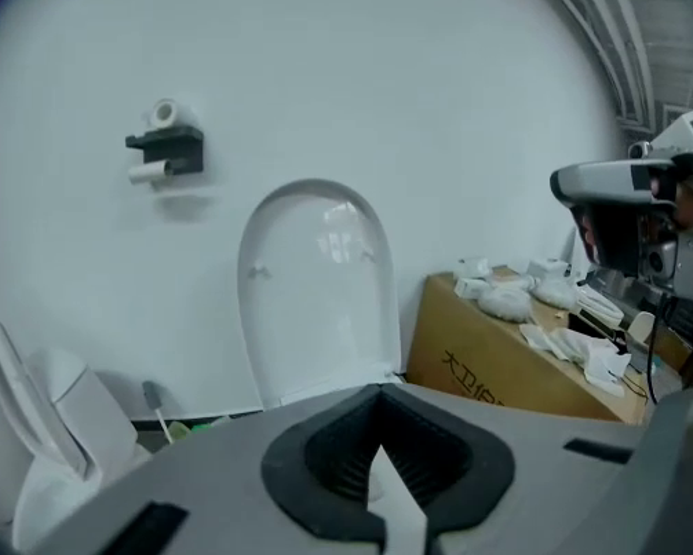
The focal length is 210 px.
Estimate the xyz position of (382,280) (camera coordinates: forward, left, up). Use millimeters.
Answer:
(539, -94, -7)

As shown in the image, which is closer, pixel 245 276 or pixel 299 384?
pixel 245 276

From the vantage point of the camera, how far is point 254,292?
16.33 inches

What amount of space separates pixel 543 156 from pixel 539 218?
0.365 meters

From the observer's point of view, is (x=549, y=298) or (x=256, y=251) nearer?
(x=256, y=251)

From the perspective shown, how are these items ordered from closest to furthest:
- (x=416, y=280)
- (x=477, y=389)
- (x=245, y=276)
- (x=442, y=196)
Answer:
(x=245, y=276) < (x=477, y=389) < (x=442, y=196) < (x=416, y=280)

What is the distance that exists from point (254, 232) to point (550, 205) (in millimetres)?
1559

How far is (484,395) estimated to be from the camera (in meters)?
0.509

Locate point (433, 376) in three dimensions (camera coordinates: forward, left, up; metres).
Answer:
(0.769, -0.355, -0.419)

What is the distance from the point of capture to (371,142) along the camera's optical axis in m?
0.555

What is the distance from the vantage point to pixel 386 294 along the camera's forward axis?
54.6cm

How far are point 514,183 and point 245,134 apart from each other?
3.605 ft

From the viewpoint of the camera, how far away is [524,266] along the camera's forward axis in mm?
985

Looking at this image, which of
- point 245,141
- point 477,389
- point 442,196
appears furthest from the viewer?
point 442,196

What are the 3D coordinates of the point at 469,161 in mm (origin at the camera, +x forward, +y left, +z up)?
(656, -458, 454)

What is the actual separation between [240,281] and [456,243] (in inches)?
31.14

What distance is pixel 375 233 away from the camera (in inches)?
19.60

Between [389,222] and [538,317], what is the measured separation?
622 mm

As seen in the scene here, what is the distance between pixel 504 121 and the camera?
0.617 metres

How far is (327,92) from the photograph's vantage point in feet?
1.533

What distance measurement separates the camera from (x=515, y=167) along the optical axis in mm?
721

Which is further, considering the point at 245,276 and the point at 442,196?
the point at 442,196

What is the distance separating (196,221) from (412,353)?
98.6 cm
